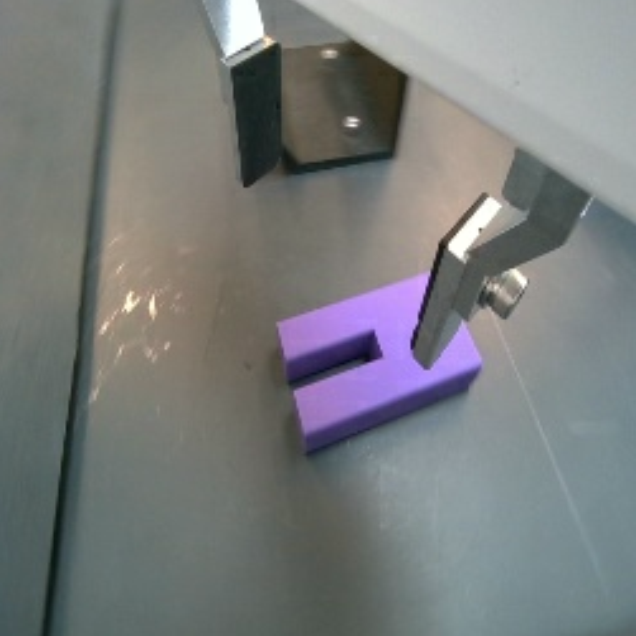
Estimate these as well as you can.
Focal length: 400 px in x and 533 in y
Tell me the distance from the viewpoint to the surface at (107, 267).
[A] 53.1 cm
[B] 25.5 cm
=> B
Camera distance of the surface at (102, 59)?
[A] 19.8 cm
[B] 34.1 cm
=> B
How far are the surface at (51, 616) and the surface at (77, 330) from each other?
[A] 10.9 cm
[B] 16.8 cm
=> A
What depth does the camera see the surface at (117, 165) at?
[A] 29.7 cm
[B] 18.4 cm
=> A
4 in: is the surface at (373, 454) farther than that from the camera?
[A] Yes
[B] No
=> A
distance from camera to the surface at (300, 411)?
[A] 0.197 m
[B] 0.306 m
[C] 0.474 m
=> A
